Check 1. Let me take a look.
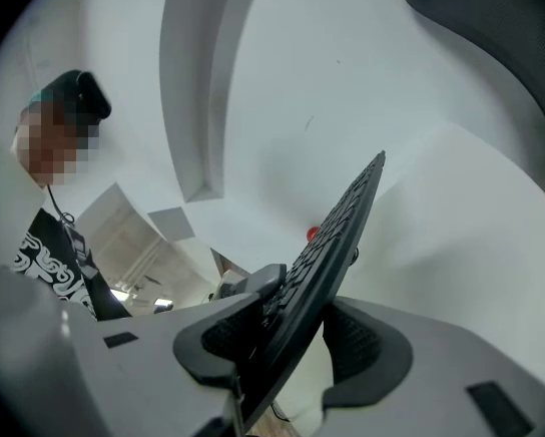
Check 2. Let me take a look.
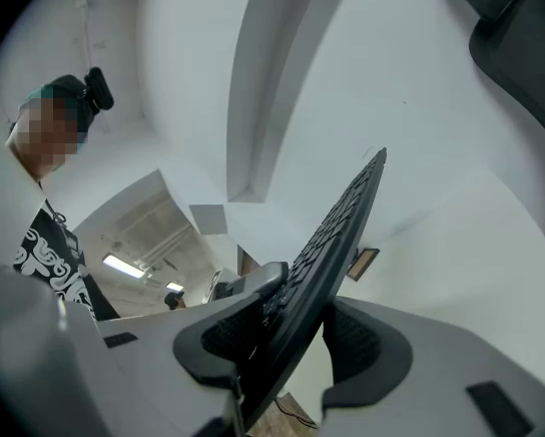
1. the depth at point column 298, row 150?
about 489 mm
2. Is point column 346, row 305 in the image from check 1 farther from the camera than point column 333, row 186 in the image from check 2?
no
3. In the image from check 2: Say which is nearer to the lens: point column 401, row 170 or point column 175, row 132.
point column 401, row 170
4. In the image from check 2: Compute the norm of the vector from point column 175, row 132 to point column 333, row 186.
about 840 mm
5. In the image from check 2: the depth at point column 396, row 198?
about 350 mm
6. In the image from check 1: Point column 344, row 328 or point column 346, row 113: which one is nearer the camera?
point column 344, row 328
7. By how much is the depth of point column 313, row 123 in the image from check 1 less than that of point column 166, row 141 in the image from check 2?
534 mm
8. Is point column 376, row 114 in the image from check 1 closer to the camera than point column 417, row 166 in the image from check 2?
yes
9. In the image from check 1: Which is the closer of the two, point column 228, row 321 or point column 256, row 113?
point column 228, row 321
